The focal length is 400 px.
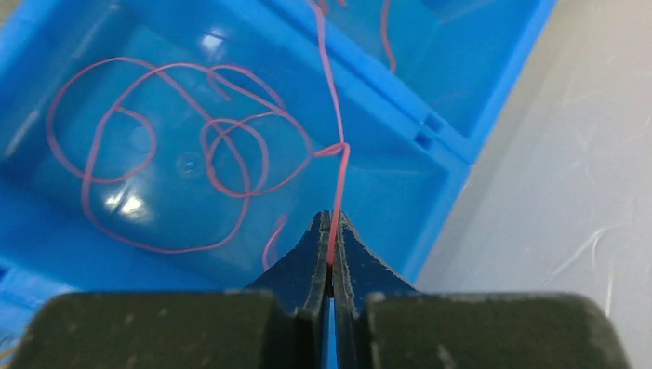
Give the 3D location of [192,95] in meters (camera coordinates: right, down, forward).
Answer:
(-0.090, -0.061, 0.272)

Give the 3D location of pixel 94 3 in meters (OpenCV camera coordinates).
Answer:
(-0.133, -0.104, 0.228)

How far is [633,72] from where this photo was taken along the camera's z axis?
28.7cm

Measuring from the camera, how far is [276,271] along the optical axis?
0.299 feet

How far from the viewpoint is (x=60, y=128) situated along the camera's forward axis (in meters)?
0.246

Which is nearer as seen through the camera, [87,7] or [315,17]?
[315,17]

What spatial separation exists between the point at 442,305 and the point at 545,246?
0.869 feet

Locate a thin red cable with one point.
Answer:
[339, 187]

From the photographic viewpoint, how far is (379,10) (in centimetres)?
32.0

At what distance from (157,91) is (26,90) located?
0.230ft

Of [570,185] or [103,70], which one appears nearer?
[103,70]

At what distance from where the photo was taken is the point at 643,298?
199 mm

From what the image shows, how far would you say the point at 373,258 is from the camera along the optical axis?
0.099 meters

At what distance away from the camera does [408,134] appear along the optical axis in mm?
212

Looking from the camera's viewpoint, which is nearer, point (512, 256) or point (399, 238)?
point (399, 238)

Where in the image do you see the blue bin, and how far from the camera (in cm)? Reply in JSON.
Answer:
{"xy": [464, 149], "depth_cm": 22.5}

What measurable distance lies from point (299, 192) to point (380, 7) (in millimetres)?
164

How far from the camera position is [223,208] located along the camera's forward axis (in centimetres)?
28.5

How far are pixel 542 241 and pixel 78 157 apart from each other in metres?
0.303
